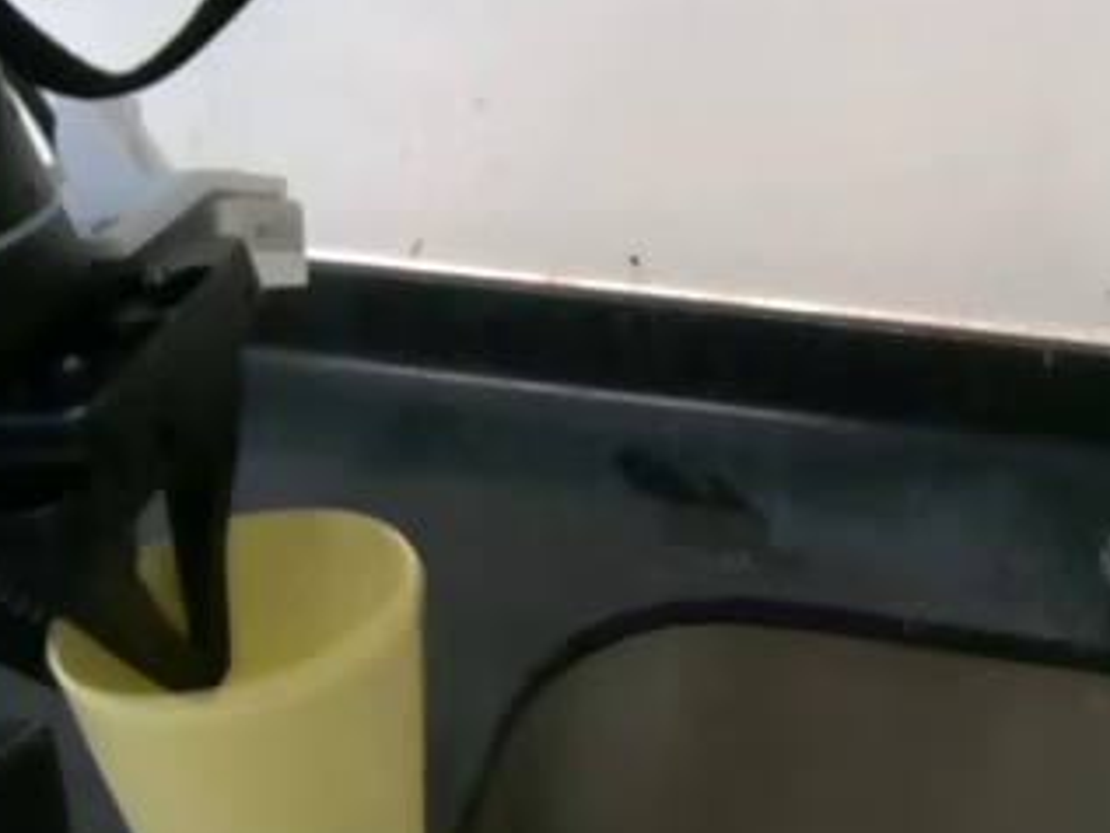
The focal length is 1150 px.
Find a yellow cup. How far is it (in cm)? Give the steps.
Position in the image: (260, 771)
Edges: (126, 820), (417, 675)
Apparent span = √((417 − 126)² + (820 − 675)²) = 325 px
True span ≈ 6.5 cm
Depth = focal length × true span ÷ apparent span = 1150 × 6.5 ÷ 325 = 23.0 cm
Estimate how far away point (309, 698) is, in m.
0.220
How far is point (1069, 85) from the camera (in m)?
0.446
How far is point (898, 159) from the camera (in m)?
0.468
